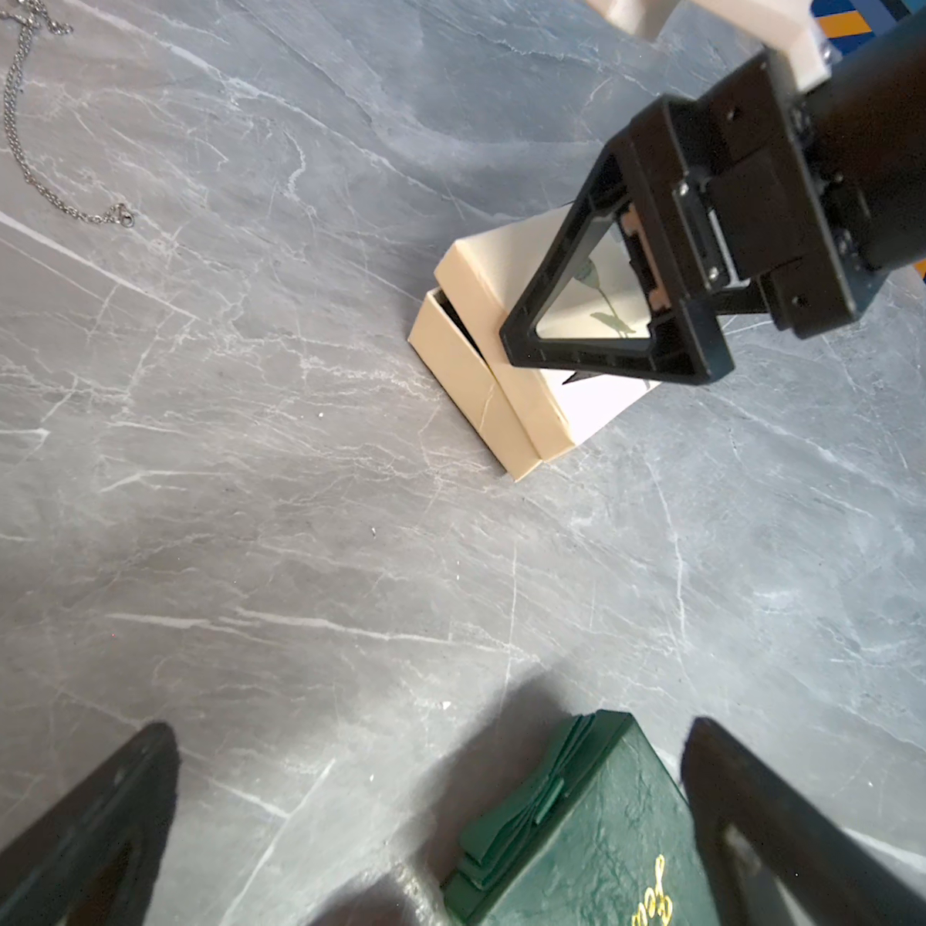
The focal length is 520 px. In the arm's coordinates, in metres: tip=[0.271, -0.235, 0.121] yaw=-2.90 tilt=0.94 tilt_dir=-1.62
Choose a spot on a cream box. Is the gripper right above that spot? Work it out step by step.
Cream box: pixel (464, 400)
Going straight down, the gripper lands at: (327, 723)
Offset right in the image ≈ 0.052 m
Offset up in the image ≈ 0.126 m
Image right, in the arm's axes = (cos(yaw), sin(yaw)) = (cos(-2.90), sin(-2.90)) = (-0.971, -0.239)
Image up, in the arm's axes = (-sin(yaw), cos(yaw)) = (0.239, -0.971)
Move = offset right × image right + offset up × image up = 0.052 × (-0.971, -0.239) + 0.126 × (0.239, -0.971) = (-0.020, -0.135) m
Goal = tip + move = (0.271, -0.235) + (-0.020, -0.135) = (0.251, -0.370) m
Distance to move = √((-0.020)² + (-0.135)²) = 0.136 m
Lined up (within 0.02 m)? 0.136 ≥ 0.02, so no
